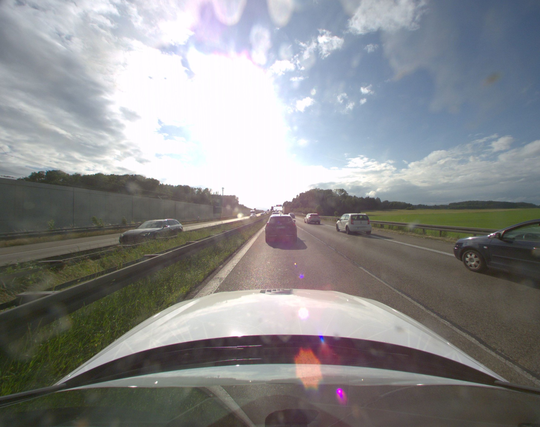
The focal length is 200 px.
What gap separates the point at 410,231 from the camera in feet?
45.5

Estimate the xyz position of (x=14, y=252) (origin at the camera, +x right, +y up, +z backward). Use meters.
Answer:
(-14.25, -2.15, -11.10)

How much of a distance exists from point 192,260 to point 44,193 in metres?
28.3

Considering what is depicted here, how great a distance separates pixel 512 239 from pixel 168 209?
5146cm

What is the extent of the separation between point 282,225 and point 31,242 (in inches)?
768

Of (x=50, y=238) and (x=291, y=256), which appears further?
(x=50, y=238)

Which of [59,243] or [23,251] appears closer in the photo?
[23,251]

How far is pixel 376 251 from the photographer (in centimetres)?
782

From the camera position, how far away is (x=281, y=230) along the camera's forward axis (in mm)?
10539

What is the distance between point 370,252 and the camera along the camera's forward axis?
7.62 meters

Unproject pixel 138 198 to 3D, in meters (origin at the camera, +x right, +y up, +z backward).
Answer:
(-24.52, 2.45, -36.50)

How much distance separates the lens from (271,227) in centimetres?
1072

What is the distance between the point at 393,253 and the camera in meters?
7.34

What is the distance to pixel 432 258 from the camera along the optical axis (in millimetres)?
6450

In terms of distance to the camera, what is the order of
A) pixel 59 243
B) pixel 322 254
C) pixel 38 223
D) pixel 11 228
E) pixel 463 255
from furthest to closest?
pixel 38 223 > pixel 11 228 > pixel 59 243 > pixel 322 254 > pixel 463 255

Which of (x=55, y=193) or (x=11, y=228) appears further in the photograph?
(x=55, y=193)

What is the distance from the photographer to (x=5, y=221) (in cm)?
1861

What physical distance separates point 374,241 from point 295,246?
4.09 metres

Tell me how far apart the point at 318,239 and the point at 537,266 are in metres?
8.01

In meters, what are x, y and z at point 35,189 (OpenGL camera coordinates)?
(-24.84, 2.32, -21.07)

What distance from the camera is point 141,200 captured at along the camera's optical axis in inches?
1477

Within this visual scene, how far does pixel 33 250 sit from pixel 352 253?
55.7 feet

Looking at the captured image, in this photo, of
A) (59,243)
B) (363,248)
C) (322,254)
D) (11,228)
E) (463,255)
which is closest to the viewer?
(463,255)
